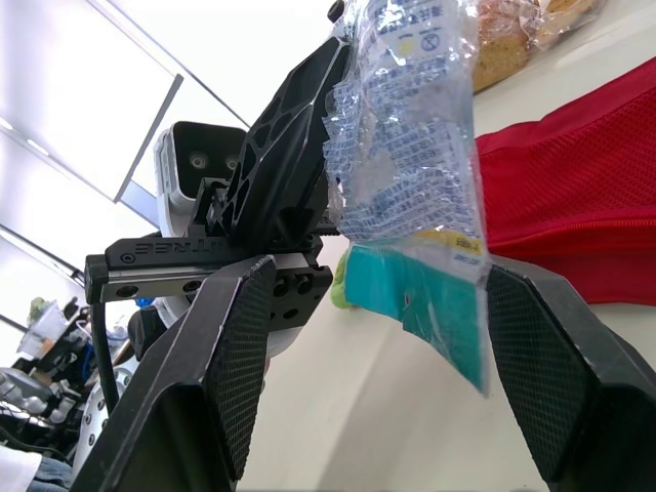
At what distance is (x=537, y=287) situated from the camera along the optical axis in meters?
0.07

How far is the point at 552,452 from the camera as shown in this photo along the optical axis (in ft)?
0.22

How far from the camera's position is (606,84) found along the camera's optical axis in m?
0.31

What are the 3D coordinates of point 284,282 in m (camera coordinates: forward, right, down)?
(0.140, -0.016, 0.012)

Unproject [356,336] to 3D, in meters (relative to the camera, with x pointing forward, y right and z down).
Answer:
(0.365, 0.024, 0.081)

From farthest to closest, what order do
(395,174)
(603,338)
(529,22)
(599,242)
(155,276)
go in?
(529,22), (599,242), (155,276), (395,174), (603,338)

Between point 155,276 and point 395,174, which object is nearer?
point 395,174

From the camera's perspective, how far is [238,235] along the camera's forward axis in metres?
0.13

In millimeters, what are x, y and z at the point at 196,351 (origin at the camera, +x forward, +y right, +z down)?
(60, -20, 16)

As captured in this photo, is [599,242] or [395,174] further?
[599,242]

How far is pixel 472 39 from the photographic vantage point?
0.07 metres

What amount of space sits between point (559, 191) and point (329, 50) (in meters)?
0.23

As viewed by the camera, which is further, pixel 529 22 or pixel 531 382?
pixel 529 22

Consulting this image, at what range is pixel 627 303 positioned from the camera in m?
0.20

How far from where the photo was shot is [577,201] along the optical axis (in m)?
0.25

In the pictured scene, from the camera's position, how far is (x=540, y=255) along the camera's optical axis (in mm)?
253

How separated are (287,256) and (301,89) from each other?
5.9cm

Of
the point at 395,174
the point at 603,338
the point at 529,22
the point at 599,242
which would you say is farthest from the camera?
the point at 529,22

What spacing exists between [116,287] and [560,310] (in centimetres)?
11.0

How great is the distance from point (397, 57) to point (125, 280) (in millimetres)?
93

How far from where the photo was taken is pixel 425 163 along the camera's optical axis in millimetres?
77

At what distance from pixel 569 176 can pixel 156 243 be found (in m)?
0.27

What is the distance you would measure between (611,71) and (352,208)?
0.37 meters
